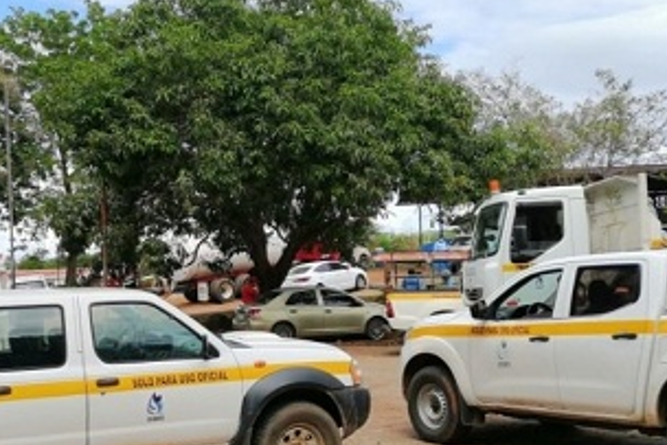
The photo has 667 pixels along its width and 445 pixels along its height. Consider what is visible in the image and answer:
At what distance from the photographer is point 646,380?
8.03 meters

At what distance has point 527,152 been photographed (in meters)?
24.0

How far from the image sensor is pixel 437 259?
35648 mm

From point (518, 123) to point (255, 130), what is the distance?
16.2 meters

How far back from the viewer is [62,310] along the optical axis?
22.9 feet

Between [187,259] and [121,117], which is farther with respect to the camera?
[187,259]

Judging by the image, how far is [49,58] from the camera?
1375 inches

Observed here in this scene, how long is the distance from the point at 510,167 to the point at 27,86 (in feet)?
65.1

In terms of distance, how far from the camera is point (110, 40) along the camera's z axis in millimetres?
23377

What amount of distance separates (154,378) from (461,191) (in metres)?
15.9

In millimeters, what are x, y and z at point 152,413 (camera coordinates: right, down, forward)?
(-1303, 1374, 7083)

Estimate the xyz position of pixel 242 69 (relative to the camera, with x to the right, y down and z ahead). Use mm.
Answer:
(-1912, -3214, 20759)

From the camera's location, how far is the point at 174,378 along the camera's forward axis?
7.20 m

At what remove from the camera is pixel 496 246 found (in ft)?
49.3

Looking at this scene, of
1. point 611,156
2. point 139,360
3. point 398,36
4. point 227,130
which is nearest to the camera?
point 139,360

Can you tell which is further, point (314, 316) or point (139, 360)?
point (314, 316)

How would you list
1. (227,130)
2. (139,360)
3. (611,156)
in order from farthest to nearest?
(611,156) → (227,130) → (139,360)

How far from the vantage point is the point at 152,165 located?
21.2 meters

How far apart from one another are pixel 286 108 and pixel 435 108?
391cm

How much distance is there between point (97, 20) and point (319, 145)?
56.4ft

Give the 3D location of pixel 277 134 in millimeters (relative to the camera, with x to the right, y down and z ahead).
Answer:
(-1143, -1778, 20152)

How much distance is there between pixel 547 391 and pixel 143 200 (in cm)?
1591

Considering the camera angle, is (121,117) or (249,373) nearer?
(249,373)
